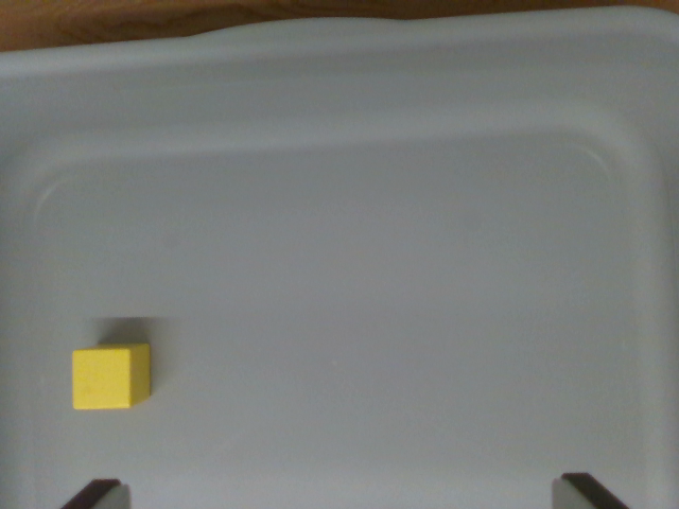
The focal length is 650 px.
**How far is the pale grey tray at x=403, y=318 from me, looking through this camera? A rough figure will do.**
0.52 m.

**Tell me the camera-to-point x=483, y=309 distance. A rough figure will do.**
0.51 m.

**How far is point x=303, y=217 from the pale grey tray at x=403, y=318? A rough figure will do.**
0.11 m.

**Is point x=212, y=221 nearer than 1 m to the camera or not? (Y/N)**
Y.

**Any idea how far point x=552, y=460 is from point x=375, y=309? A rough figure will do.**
0.18 m.

